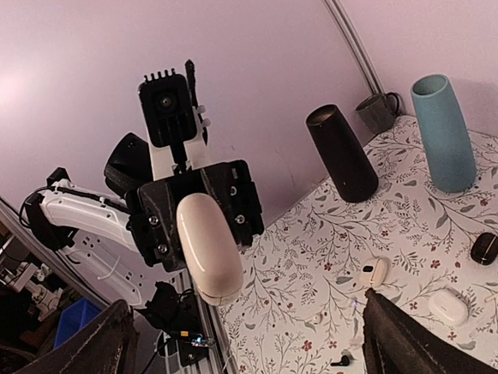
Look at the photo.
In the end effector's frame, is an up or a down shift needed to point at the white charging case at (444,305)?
Down.

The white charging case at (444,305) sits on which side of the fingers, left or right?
Right.

